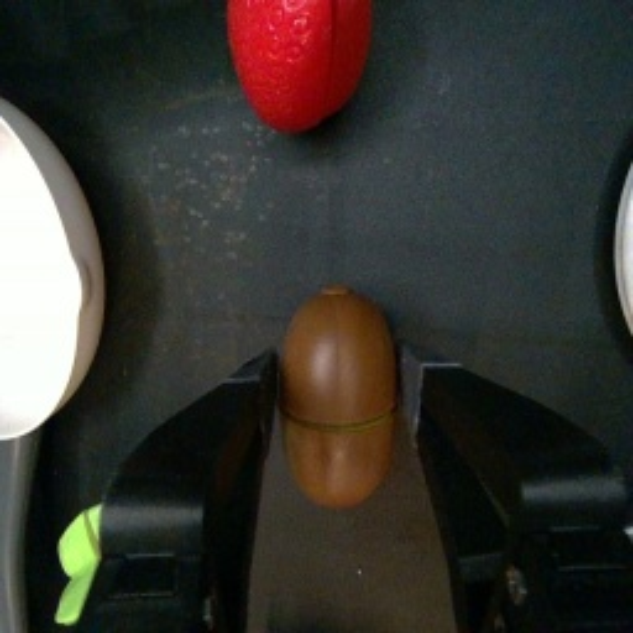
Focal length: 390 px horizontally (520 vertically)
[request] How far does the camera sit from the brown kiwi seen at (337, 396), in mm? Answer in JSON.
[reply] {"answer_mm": 123}
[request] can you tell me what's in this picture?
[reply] a black two-fingered gripper is around a brown oval toy on a dark surface, with a red bumpy toy, some white dishware and a bit of something lime green nearby.
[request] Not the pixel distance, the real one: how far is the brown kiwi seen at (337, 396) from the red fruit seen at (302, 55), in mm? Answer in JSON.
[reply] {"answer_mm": 75}
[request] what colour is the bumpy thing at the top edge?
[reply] bright red
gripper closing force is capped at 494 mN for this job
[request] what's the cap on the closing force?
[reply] 494 mN
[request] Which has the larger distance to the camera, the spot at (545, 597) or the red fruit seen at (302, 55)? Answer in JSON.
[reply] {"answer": "red fruit seen at (302, 55)"}
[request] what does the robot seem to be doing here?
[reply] gripping a toy item
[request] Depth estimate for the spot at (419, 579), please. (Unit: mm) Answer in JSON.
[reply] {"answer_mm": 168}
